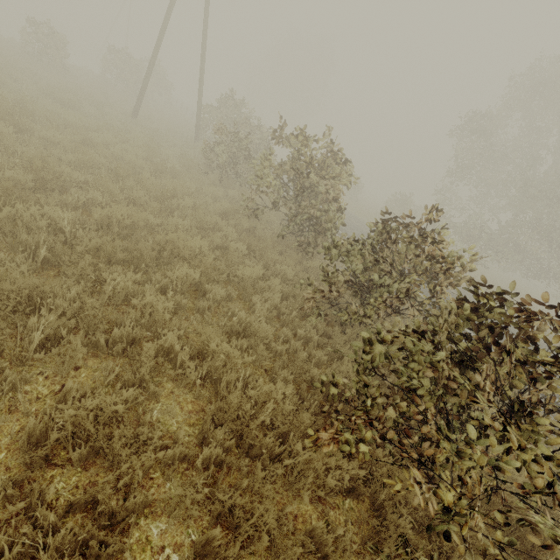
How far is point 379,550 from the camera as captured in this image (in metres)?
2.59

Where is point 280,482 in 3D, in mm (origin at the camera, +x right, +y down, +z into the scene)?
(5, 2107, 2912)

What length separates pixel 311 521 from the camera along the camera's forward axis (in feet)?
9.37

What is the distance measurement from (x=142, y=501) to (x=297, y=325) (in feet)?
12.2

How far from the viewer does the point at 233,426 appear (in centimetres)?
278

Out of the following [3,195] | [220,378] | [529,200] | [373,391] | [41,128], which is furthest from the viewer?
[529,200]

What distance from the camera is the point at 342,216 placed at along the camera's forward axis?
774cm

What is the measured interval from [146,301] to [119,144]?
822cm

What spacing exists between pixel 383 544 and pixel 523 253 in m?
26.0

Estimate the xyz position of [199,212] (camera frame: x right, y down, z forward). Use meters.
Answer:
(-2.01, -1.71, 7.04)

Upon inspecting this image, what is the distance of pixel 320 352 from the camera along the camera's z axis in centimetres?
474

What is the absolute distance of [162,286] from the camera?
4.71 m

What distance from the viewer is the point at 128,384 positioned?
301 centimetres

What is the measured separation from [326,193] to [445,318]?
5.64m

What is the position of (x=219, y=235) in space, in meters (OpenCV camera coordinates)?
(-1.43, -1.04, 6.59)

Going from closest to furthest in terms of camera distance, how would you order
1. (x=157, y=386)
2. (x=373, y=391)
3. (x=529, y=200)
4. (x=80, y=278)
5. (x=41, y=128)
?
1. (x=373, y=391)
2. (x=157, y=386)
3. (x=80, y=278)
4. (x=41, y=128)
5. (x=529, y=200)

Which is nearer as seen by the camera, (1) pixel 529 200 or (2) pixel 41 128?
(2) pixel 41 128

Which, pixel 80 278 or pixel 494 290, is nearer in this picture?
pixel 80 278

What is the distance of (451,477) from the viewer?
7.70 ft

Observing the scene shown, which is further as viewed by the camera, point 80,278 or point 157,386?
point 80,278

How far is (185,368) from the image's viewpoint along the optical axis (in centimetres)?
360
